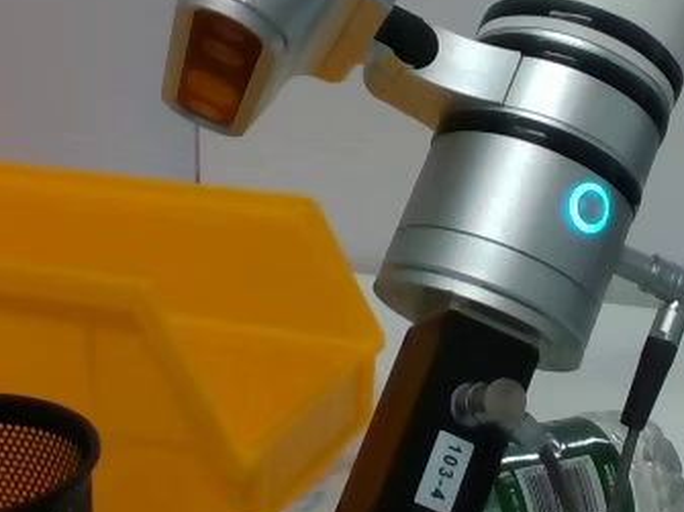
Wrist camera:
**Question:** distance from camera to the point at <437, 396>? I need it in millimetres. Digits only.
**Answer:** 297

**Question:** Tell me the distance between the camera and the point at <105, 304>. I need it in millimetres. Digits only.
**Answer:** 420

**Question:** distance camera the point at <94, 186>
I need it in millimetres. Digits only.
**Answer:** 569

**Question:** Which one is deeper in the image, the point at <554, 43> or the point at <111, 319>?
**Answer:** point at <111, 319>

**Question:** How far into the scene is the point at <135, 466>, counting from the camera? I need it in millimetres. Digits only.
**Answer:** 440

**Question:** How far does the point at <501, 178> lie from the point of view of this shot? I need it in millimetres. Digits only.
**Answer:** 304

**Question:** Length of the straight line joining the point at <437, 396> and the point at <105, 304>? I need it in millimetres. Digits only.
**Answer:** 160

